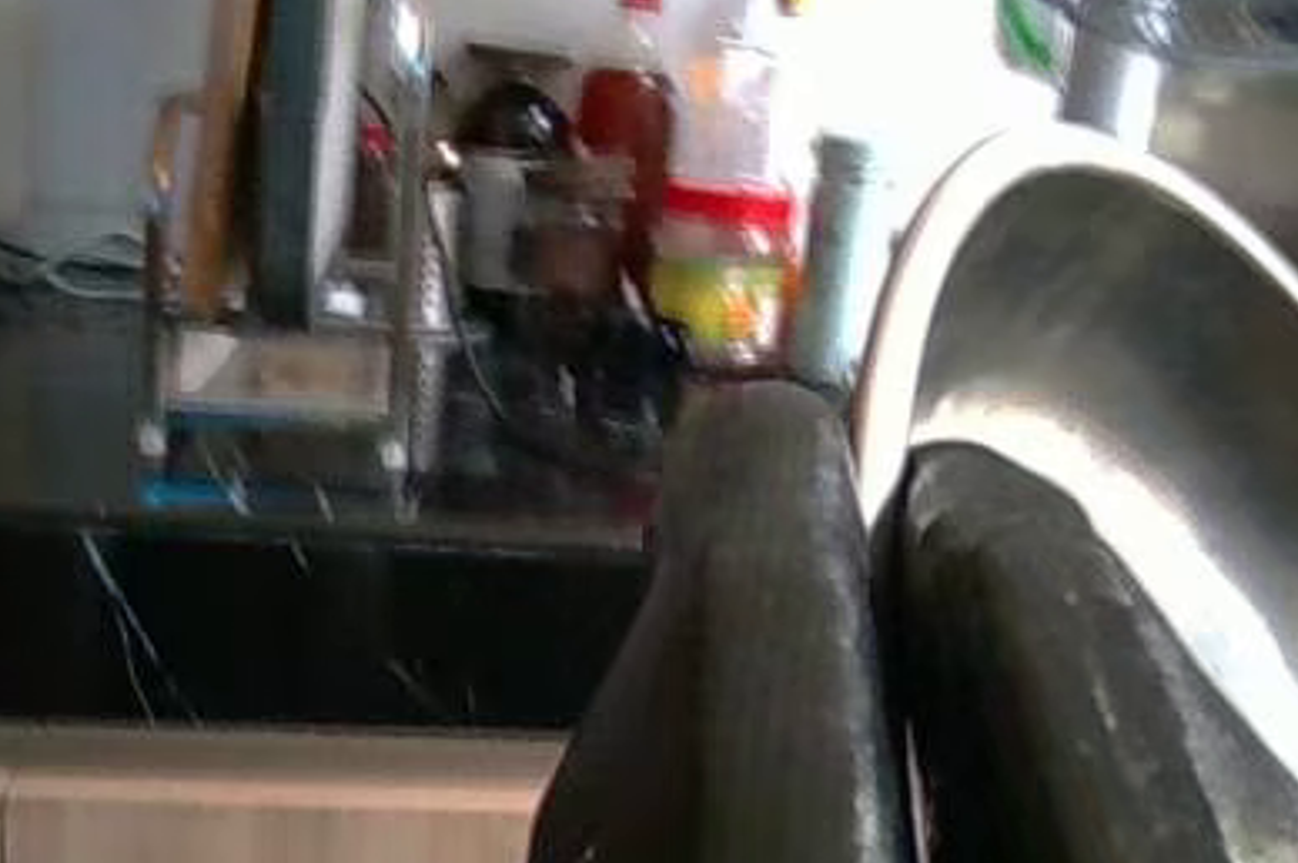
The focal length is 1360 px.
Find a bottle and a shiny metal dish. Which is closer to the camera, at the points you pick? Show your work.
Bottle: pixel (630, 108), depth ≈ 94.2 cm
Shiny metal dish: pixel (1088, 326), depth ≈ 18.3 cm
Depths: 18.3 < 94.2
Closer to the camera: shiny metal dish
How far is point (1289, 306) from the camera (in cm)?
20.1
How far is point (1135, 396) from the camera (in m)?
0.195
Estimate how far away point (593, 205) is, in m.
0.919
